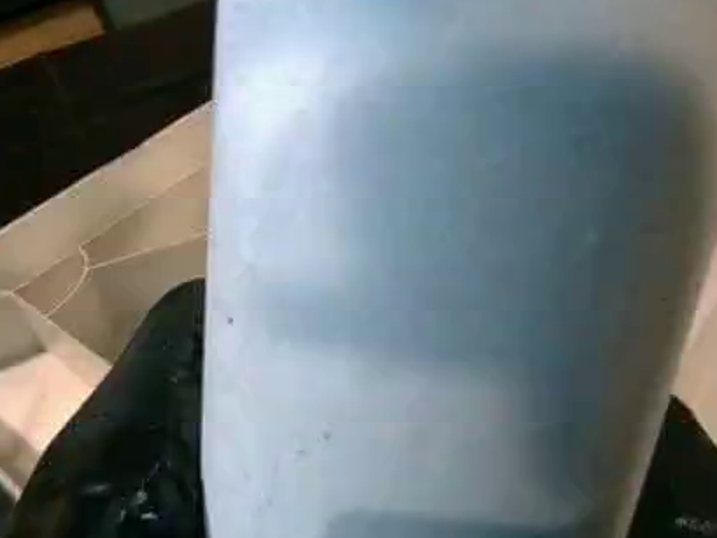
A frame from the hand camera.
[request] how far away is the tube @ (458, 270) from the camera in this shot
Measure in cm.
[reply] It's roughly 5.1 centimeters from the lens.
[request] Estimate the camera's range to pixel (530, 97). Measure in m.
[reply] Pixel (530, 97) sits about 0.047 meters away.
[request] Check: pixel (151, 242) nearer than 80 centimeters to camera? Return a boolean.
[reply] True
